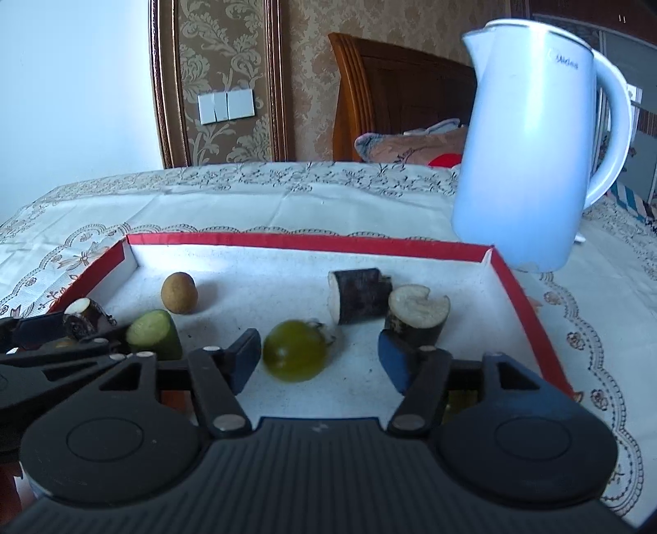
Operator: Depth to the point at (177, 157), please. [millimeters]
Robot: 792
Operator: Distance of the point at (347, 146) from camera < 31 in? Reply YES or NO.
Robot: NO
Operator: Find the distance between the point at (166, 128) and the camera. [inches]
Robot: 28.8
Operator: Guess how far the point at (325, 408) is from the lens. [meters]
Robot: 0.145
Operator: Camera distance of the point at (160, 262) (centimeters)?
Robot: 24.5
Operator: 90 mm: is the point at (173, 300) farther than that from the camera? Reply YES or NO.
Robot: YES
